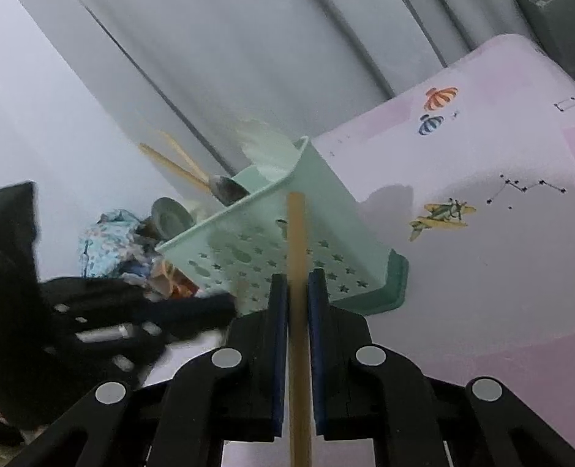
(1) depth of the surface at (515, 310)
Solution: approx. 8.1 in
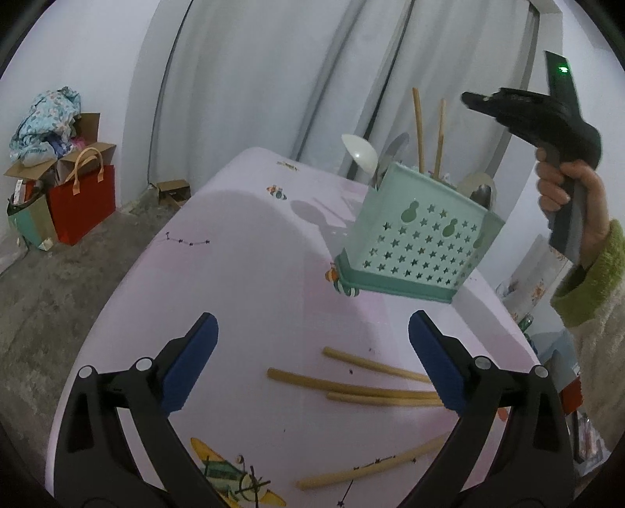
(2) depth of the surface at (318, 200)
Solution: approx. 17.7 in
